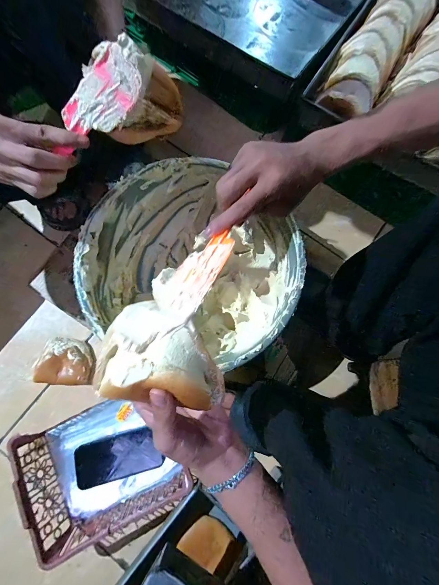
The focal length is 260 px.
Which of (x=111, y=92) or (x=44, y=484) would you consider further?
(x=44, y=484)

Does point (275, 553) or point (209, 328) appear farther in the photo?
point (209, 328)

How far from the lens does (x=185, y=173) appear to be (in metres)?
0.522

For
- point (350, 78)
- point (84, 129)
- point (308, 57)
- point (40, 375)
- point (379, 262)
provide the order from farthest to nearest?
point (308, 57) > point (40, 375) > point (350, 78) > point (379, 262) > point (84, 129)

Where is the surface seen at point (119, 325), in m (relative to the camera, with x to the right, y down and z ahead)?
(-0.087, 0.028, 0.227)

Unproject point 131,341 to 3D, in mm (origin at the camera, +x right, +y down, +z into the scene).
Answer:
(-73, 40, 217)

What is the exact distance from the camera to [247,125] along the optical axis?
0.742 metres

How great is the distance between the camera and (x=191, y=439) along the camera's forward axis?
0.836ft

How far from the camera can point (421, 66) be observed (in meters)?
0.513

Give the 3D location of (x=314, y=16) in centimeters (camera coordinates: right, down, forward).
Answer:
(22.9, -66.5, 63.0)

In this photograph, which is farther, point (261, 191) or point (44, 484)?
point (44, 484)

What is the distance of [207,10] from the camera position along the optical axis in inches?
24.83

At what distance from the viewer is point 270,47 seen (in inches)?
24.15

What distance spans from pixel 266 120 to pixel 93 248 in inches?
21.71

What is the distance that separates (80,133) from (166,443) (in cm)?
33.4

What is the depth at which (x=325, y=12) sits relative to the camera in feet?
2.104

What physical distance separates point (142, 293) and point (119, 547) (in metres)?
0.518

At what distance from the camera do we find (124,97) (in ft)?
0.893

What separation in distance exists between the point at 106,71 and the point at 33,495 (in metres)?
0.683

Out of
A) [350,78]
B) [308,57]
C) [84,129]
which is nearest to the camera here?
[84,129]

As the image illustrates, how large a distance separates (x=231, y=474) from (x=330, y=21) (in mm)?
966

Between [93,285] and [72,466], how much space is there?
0.372 m

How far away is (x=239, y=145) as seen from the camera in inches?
31.85
